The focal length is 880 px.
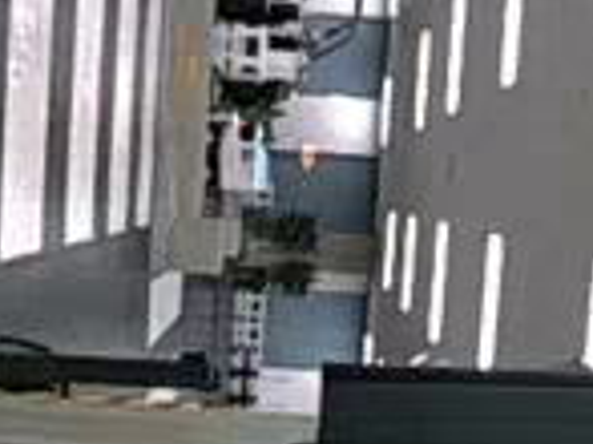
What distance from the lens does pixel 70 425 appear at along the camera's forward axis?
2826mm

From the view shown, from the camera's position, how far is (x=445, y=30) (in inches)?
374.15

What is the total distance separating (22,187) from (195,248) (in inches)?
159.35

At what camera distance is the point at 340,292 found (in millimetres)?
12632

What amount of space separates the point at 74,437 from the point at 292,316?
33.240 feet

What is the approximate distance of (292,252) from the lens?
12647 mm

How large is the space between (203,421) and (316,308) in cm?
975.4

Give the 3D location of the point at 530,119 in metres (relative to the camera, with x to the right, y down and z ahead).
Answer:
(1.658, -0.728, 6.166)

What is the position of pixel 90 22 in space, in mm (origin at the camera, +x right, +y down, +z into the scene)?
(-1029, -1000, 4429)

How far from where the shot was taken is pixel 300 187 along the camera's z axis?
41.630ft

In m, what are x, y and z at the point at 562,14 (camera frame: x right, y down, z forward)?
(1.699, -1.326, 5.556)

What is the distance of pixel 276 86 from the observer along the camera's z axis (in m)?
10.543

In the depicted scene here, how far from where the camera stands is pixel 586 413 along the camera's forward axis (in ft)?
5.713

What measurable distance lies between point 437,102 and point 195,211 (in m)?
3.238

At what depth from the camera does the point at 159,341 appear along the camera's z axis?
7733 mm

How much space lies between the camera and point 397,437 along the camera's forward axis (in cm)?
169.7

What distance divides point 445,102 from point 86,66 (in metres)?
5.379

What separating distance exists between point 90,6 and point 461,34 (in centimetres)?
499.7
